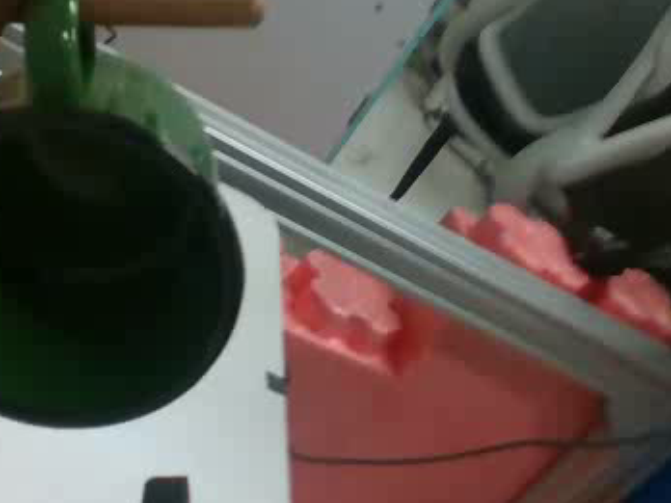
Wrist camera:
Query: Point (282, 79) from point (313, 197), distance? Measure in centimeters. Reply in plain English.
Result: The distance of point (282, 79) from point (313, 197) is about 23.5 cm.
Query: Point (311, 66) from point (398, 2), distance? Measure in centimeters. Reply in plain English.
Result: The distance of point (311, 66) from point (398, 2) is about 11.3 cm.
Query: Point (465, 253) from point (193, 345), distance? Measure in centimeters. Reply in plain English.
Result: The distance of point (465, 253) from point (193, 345) is about 89.1 cm.
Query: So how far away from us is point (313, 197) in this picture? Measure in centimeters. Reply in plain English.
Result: In camera coordinates, point (313, 197) has a depth of 109.2 cm.
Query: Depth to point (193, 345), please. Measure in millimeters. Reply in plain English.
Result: Point (193, 345) lies at roughly 315 mm from the camera.
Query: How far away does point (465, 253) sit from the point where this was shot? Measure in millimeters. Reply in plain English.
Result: Along the camera's viewing axis, point (465, 253) is 1190 mm out.
